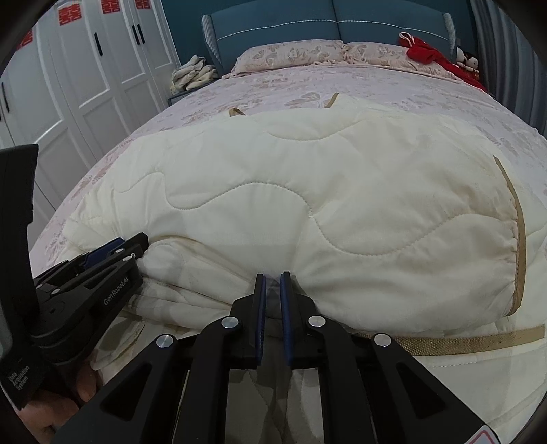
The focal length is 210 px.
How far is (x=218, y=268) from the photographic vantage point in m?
0.13

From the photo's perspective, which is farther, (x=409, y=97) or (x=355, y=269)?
(x=409, y=97)

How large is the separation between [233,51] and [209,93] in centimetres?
79.5

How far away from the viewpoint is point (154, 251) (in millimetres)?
149

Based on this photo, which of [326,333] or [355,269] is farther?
[355,269]

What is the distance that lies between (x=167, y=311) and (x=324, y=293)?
0.10m

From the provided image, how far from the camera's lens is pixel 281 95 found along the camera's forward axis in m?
0.46

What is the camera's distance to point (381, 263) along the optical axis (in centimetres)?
9.7

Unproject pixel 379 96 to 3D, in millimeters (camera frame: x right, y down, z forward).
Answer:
(240, -304, 372)

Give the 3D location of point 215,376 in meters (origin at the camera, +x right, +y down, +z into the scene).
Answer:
(-0.017, 0.044, 0.050)

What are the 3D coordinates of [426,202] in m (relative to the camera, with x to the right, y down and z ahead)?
(0.081, -0.015, 0.092)

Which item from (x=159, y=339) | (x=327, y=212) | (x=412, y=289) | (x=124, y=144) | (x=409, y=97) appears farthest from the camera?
(x=124, y=144)

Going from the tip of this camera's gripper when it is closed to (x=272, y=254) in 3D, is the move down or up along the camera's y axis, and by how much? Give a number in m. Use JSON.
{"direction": "up", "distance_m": 0.022}

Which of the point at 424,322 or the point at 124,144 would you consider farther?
the point at 124,144

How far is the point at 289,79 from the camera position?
620 mm

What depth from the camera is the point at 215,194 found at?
0.475ft

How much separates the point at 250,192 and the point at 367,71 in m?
0.91

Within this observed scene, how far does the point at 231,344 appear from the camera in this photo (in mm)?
69

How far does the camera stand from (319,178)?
4.87 inches

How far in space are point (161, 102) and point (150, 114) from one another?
0.572 ft

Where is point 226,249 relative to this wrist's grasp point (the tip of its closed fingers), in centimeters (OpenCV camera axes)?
(-3.2, -2.4, 0.3)

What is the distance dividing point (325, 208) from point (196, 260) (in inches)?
3.57

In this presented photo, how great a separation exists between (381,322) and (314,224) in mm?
65

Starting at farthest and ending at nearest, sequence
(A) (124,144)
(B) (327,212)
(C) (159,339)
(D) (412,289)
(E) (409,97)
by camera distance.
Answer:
(A) (124,144), (E) (409,97), (B) (327,212), (D) (412,289), (C) (159,339)

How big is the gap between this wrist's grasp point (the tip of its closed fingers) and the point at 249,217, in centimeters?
4.7

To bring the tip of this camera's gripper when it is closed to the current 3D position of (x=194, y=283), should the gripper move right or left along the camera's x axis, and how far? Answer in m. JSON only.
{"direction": "left", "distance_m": 0.054}

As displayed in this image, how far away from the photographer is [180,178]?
163mm
